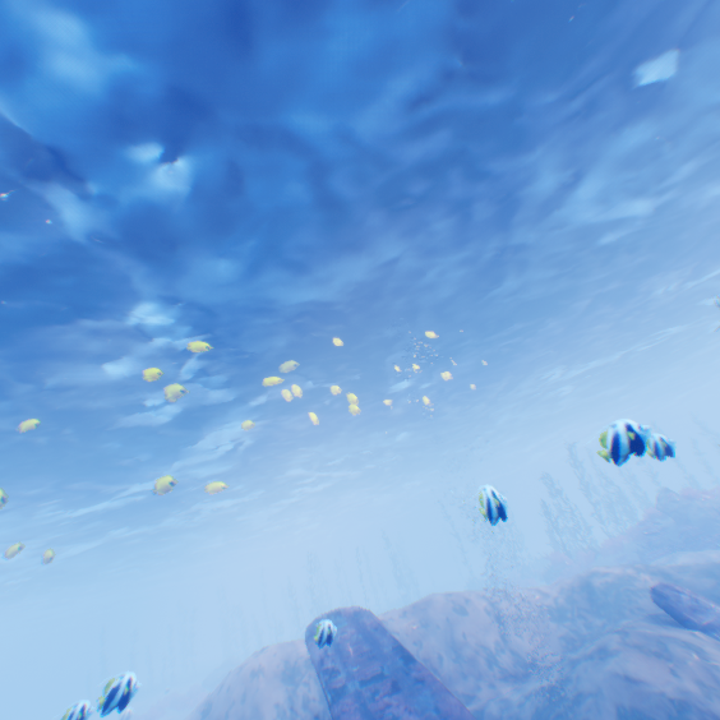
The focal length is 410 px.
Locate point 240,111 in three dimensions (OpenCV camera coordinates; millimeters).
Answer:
(-2303, -4786, 7834)

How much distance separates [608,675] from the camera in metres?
7.07

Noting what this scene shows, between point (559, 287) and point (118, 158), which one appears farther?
point (559, 287)

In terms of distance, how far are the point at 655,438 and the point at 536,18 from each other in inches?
320

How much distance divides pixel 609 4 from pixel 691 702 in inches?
490

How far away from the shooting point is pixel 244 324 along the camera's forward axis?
13751 millimetres

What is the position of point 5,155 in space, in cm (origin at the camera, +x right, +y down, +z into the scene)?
(-638, -369, 730)

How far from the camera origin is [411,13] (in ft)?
23.8

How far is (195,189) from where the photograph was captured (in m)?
8.96

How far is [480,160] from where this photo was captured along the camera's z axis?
417 inches

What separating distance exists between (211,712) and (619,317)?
25597mm

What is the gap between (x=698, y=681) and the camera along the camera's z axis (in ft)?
21.7

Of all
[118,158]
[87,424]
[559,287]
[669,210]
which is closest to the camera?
[118,158]

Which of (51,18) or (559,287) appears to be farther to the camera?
(559,287)

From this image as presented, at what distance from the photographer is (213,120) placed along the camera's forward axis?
783 cm

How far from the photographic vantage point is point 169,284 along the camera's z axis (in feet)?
36.6

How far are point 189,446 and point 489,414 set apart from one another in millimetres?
23734

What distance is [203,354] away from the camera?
14.5 meters

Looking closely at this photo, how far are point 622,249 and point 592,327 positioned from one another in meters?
7.84

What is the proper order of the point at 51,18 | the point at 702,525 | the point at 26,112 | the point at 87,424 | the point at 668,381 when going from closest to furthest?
the point at 51,18 → the point at 26,112 → the point at 87,424 → the point at 702,525 → the point at 668,381

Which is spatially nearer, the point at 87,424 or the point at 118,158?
the point at 118,158

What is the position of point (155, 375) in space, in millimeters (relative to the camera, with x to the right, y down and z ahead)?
(-4974, 382, 9874)

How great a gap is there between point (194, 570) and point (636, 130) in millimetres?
79945
